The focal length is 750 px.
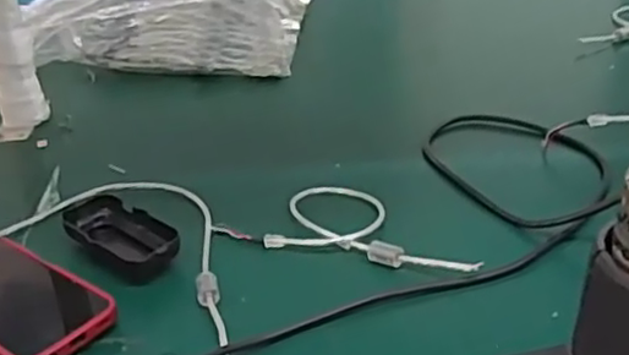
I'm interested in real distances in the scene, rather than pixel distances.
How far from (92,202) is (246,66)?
31.3 cm

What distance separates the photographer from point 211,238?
62.5 cm

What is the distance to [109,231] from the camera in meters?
0.637

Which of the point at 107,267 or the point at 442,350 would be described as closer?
the point at 442,350

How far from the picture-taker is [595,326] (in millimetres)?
302

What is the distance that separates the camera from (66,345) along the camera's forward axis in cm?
49.8

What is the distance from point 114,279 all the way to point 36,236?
0.319ft

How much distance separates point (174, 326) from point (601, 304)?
0.324 meters

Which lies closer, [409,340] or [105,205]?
[409,340]

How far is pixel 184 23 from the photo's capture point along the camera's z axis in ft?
3.121

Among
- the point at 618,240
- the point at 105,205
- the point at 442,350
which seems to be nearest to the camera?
the point at 618,240

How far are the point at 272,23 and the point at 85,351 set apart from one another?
582 millimetres

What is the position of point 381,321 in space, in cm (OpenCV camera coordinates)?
(4.6, 10.0, 52.6)

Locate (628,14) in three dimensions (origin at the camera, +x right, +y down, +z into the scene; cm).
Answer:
(42.5, -22.2, 102.2)

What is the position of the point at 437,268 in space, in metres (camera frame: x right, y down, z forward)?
(0.092, 0.068, 0.565)

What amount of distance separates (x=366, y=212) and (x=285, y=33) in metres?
0.403

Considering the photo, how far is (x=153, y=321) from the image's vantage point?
54.2cm

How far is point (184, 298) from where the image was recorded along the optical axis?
0.559m

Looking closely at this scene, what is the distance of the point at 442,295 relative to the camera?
533 mm

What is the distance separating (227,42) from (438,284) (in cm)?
48.7

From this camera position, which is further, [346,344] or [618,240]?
[346,344]

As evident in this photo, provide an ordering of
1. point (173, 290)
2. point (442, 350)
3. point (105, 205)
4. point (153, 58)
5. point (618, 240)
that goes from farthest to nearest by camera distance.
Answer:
1. point (153, 58)
2. point (105, 205)
3. point (173, 290)
4. point (442, 350)
5. point (618, 240)

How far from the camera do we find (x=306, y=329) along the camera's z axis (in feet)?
1.720
